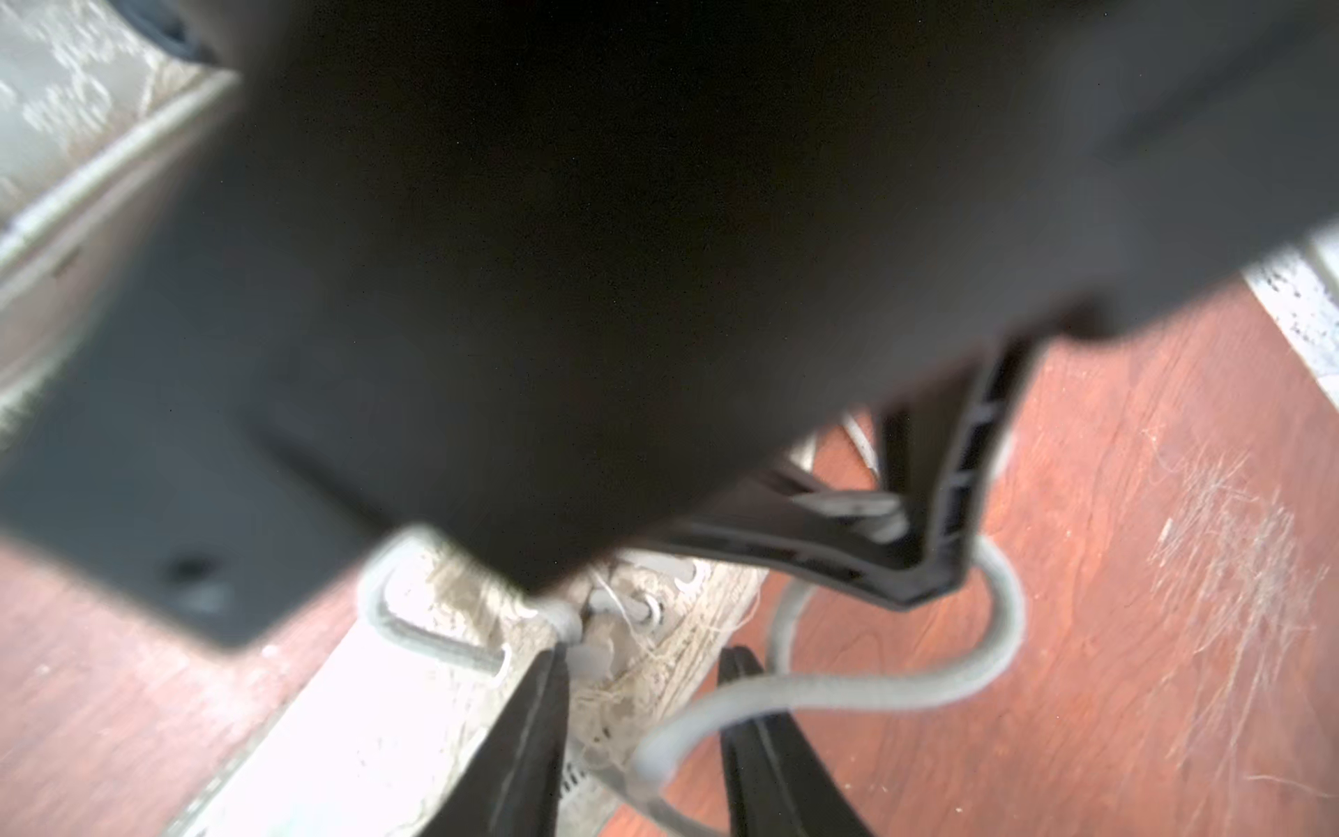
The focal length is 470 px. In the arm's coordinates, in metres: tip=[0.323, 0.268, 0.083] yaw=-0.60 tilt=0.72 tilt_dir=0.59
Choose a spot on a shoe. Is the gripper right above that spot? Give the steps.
Shoe: pixel (406, 724)
Where the gripper would land: (621, 648)
Offset right in the picture ≈ -0.048 m
Offset up in the picture ≈ -0.016 m
Picture right, in the arm's axes = (cos(yaw), sin(yaw)) = (cos(-0.60), sin(-0.60)) = (0.825, -0.565)
Picture up, in the arm's axes = (-sin(yaw), cos(yaw)) = (0.565, 0.825)
Move = offset right × picture right + offset up × picture up = -0.048 × (0.825, -0.565) + (-0.016) × (0.565, 0.825) = (-0.049, 0.014) m
Target = tip + move = (0.323, 0.268) + (-0.049, 0.014) = (0.274, 0.282) m
Length of the move = √((-0.049)² + 0.014²) = 0.051 m
Lined up (within 0.02 m)? 0.051 ≥ 0.02, so no
